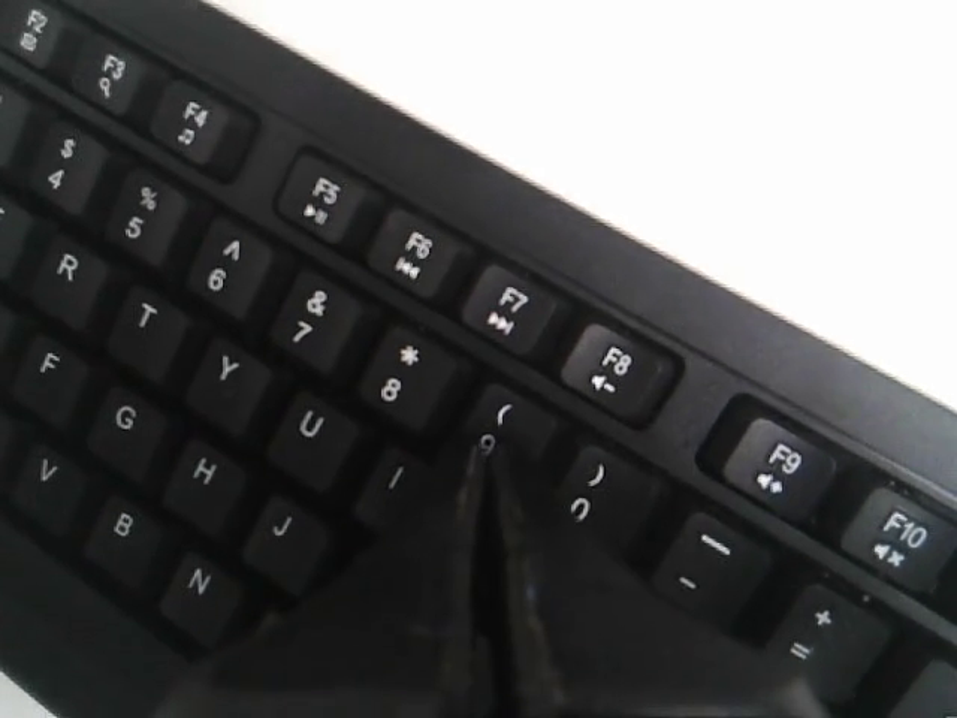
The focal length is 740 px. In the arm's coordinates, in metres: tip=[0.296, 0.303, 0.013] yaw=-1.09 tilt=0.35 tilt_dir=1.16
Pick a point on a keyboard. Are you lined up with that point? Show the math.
Keyboard: pixel (271, 290)
Where the gripper would land: (493, 525)
Error right in the picture ~ -0.043 m
Error up in the picture ~ 0.039 m
Picture right, in the arm's axes = (cos(yaw), sin(yaw)) = (cos(-1.09), sin(-1.09)) = (0.462, -0.887)
Picture up, in the arm's axes = (-sin(yaw), cos(yaw)) = (0.887, 0.462)
Move = error right * picture right + error up * picture up = -0.043 * (0.462, -0.887) + 0.039 * (0.887, 0.462) = (0.015, 0.056) m
New position = tip + move = (0.296, 0.303) + (0.015, 0.056) = (0.311, 0.359) m
Length of the move = sqrt(0.015**2 + 0.056**2) = 0.058 m
Lined up (within 0.02 m)? 0.058 >= 0.02, so no
